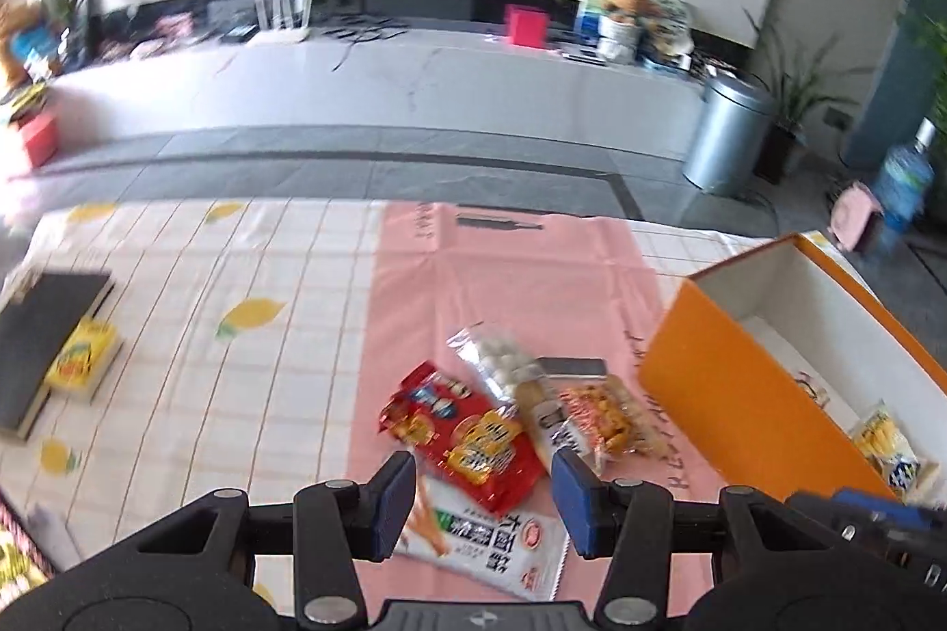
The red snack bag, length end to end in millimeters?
112 mm.
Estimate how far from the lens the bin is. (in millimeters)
1363 mm.
